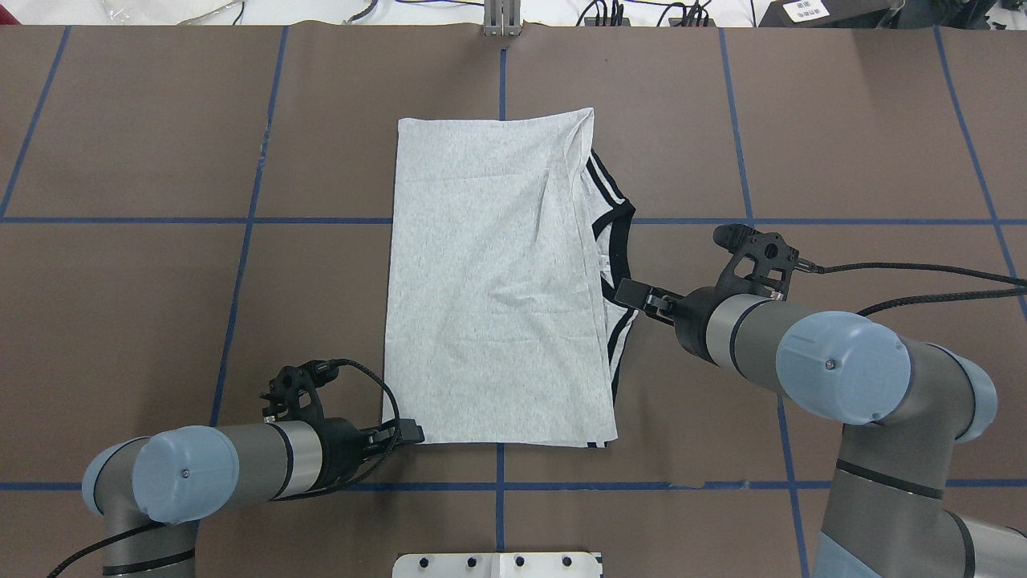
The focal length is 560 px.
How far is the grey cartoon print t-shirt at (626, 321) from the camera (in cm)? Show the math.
Edge pixels: (617, 437), (635, 205)
Actual span ≈ 36.5 cm
Span in the image = √((635 − 617)² + (437 − 205)²) = 233 px
Distance from the camera = focal length × actual span / span in the image = 560 × 36.5 / 233 = 87.7 cm
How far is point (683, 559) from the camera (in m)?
0.729
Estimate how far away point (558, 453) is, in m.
0.772
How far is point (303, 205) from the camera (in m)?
0.902
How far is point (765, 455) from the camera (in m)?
0.777
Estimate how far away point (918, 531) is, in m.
0.420
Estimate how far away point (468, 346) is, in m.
0.820
